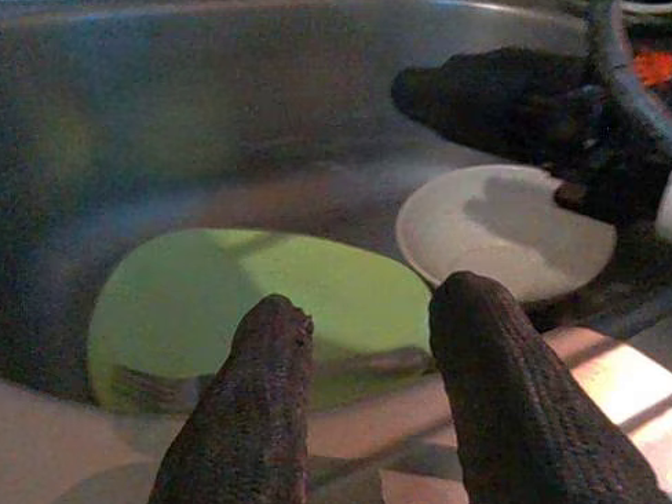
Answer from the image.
Between the surface at (175, 238) and the surface at (338, 176), the one that comes first in depth is the surface at (175, 238).
Looking through the camera, the white plate seen at (503, 233) is about 44.0 centimeters away.
In the comparison between the surface at (124, 130) and the surface at (305, 398), the closer to the camera is the surface at (305, 398).
The distance separating the surface at (305, 398) and the white plate seen at (503, 233) is roughly 38.9 centimeters.
Measured in 3D, the distance from the surface at (303, 460) to the surface at (66, 316) is 32.7 centimeters.
As the crow flies, the surface at (338, 176) to the surface at (175, 238) is 15.7 centimeters.
The estimated depth of the surface at (478, 259) from the camera is 42.0 centimeters.
